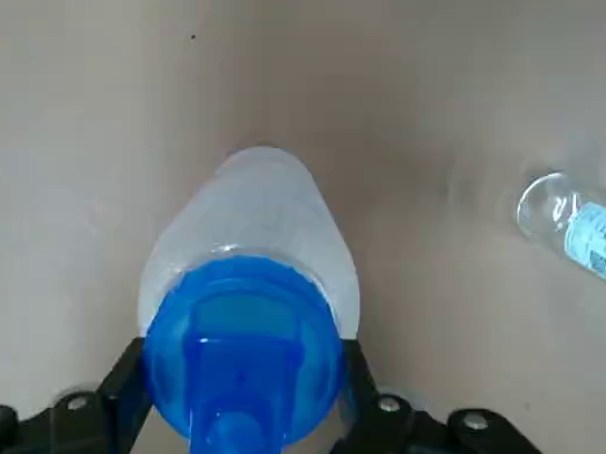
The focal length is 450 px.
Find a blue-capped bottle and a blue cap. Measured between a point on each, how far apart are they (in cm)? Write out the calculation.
Blue-capped bottle: pixel (250, 295), depth: about 13.4 cm
Blue cap: pixel (242, 345), depth: about 12.7 cm
Offset in the image plane: about 1.3 cm
Depth offset = 13.4 - 12.7 = 0.7 cm
Distance = sqrt(offset in the image plane^2 + depth offset^2) = sqrt(1.3^2 + 0.7^2) = 1.5 cm
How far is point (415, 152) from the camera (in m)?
0.37
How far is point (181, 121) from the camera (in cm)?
35.6
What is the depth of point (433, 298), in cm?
39.7
